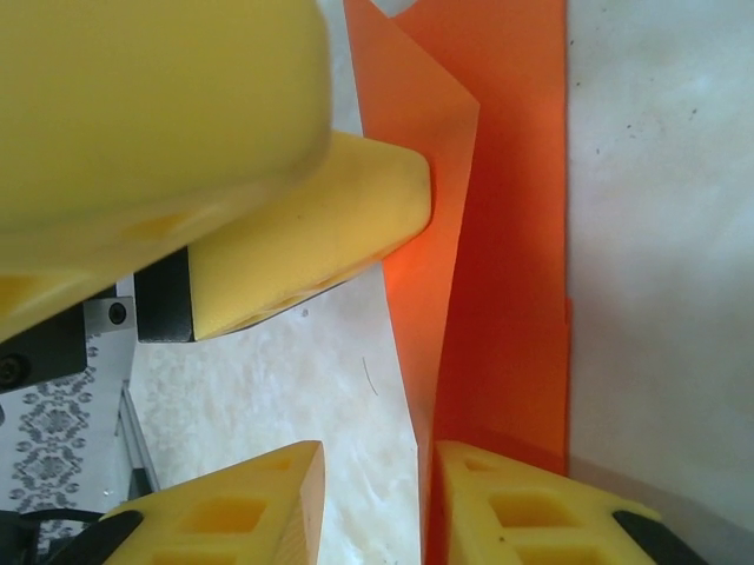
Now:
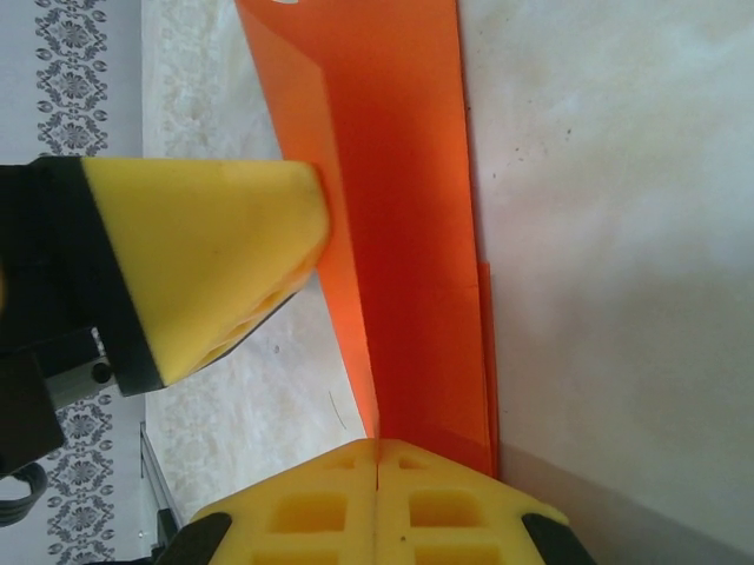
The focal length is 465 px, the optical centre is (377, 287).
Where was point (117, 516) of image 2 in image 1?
[84, 470]
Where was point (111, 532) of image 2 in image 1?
[75, 486]
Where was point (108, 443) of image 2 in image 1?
[88, 396]
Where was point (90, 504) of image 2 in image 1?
[59, 454]
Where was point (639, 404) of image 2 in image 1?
[737, 383]
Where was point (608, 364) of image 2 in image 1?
[706, 342]
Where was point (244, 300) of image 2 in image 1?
moved
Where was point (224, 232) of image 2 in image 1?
moved
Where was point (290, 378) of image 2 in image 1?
[317, 342]
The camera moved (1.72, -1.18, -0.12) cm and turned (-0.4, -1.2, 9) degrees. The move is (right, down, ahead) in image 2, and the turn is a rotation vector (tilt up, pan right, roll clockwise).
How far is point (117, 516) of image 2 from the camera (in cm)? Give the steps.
Match in image 1: (84, 470)
Lens distortion: small
Corrected for the turn = (84, 470) rotated by (0.4, 1.2, -9) degrees = (130, 506)
Parallax in x = 130 - 117 = 13 px
Pixels from centre = 130 - 377 = -247 px
Depth = (focal length * move right - pixels from centre * move ahead) / parallax = (465 * 1.72 - (-247) * (-0.12)) / 13 = (799.8 - 29.64) / 13 = 770.16 / 13 = 59.2 cm
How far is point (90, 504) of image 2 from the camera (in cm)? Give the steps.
Match in image 1: (59, 454)
Lens distortion: small
Corrected for the turn = (59, 454) rotated by (0.4, 1.2, -9) degrees = (103, 494)
Parallax in x = 103 - 90 = 13 px
Pixels from centre = 103 - 377 = -274 px
Depth = (focal length * move right - pixels from centre * move ahead) / parallax = (465 * 1.72 - (-274) * (-0.12)) / 13 = (799.8 - 32.88) / 13 = 766.92 / 13 = 59.0 cm
